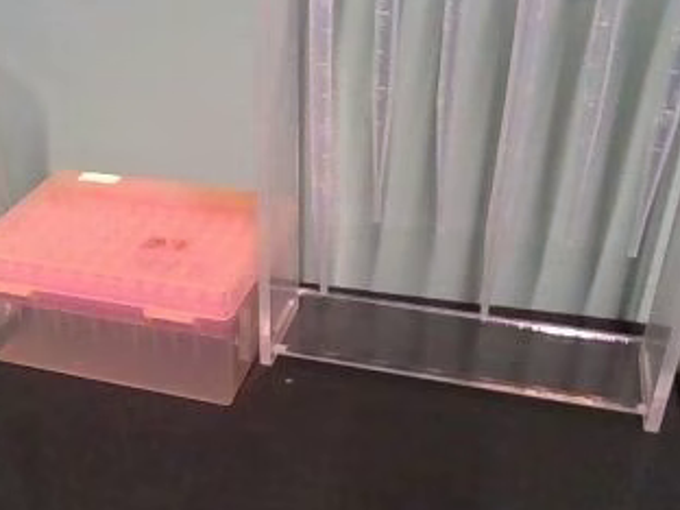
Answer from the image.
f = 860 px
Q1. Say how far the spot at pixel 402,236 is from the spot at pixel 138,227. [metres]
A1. My estimate is 0.117 m.

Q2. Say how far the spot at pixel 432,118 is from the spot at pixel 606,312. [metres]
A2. My estimate is 0.117 m.

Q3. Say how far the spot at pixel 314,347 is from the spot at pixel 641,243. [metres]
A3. My estimate is 0.140 m.

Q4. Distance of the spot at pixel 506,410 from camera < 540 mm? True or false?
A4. True.

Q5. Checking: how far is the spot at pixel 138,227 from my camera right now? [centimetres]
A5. Close to 35.0 cm.

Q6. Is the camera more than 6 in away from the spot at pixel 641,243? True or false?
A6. True.

